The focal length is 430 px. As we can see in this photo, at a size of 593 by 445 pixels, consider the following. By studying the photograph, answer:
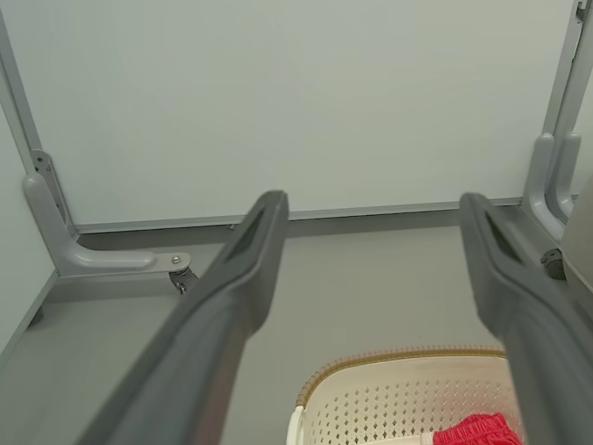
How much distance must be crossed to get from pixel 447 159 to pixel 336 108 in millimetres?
260

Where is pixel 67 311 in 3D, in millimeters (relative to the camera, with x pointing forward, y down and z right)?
(816, 151, -392)

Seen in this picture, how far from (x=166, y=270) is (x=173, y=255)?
2.9 centimetres

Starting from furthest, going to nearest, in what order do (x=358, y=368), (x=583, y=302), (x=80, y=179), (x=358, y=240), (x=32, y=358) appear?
(x=358, y=240) → (x=80, y=179) → (x=32, y=358) → (x=583, y=302) → (x=358, y=368)

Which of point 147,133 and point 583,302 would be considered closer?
point 583,302

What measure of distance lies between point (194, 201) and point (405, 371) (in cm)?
52.8

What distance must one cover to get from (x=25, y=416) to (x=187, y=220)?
39.1 centimetres

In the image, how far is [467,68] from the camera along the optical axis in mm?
739

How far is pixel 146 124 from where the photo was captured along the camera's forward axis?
2.541 ft

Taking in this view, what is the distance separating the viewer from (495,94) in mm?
768

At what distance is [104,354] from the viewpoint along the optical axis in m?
0.736

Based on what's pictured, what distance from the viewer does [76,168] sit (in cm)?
81.6

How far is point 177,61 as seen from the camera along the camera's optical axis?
28.17 inches

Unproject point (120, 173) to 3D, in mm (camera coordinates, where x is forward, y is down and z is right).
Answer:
(825, -91, -315)

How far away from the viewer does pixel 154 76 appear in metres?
0.729

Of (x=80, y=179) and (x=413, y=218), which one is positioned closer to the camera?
(x=80, y=179)

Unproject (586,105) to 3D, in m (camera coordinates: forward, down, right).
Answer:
(0.788, -0.238, 0.595)

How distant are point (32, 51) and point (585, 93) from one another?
99.4cm

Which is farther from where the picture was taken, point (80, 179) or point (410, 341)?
point (80, 179)

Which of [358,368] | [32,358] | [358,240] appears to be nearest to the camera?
[358,368]

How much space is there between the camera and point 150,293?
33.06 inches

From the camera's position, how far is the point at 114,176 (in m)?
0.828

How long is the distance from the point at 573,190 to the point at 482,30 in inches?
17.63
